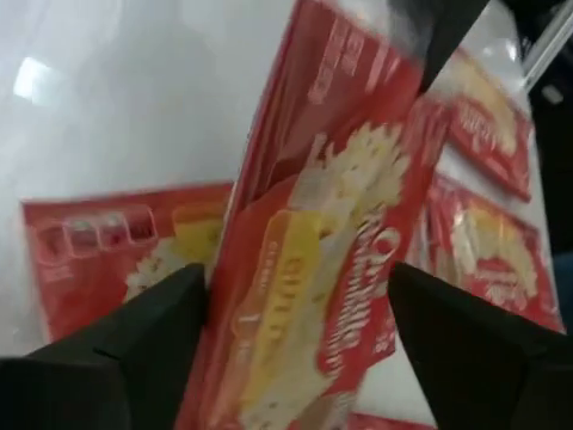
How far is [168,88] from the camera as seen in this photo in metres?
0.17

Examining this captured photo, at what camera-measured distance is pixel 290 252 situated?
10.1 centimetres

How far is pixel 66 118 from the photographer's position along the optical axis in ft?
0.47

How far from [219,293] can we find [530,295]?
0.971ft

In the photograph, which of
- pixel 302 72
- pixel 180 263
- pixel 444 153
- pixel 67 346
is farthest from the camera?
pixel 444 153

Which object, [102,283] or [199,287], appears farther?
[102,283]

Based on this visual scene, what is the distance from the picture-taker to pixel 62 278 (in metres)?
0.12

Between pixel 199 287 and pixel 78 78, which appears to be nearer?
pixel 199 287

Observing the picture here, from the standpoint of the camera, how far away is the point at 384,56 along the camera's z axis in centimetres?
11.0

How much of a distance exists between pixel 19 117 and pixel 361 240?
0.13 metres

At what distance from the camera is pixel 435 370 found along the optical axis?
0.284 ft

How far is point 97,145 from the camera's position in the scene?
149 millimetres

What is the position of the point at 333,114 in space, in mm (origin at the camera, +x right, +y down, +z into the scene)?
(12, -27, 104)

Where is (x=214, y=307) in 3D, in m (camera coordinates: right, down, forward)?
(-0.018, 0.023, 0.096)

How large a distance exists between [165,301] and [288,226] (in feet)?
0.12

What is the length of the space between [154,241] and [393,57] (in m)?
0.10

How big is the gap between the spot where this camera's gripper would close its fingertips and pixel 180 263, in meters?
0.06

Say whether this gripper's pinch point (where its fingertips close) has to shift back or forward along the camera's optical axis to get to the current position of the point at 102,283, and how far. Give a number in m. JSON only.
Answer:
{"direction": "forward", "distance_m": 0.021}

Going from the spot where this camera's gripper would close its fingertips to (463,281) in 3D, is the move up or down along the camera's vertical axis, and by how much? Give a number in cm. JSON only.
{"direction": "down", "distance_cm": 2.3}

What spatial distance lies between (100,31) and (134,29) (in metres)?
0.02

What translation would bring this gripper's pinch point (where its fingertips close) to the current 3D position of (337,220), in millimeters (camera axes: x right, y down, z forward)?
(10, -19, 1)

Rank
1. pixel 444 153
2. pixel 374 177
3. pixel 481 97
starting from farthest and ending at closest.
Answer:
pixel 481 97 > pixel 444 153 > pixel 374 177

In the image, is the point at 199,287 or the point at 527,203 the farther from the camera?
the point at 527,203

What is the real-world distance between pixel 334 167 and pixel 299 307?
40 millimetres

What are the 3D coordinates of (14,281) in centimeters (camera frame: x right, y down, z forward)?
(-9.0, 2.2, 12.1)

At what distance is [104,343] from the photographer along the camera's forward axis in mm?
62

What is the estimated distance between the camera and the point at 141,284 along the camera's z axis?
0.452 feet
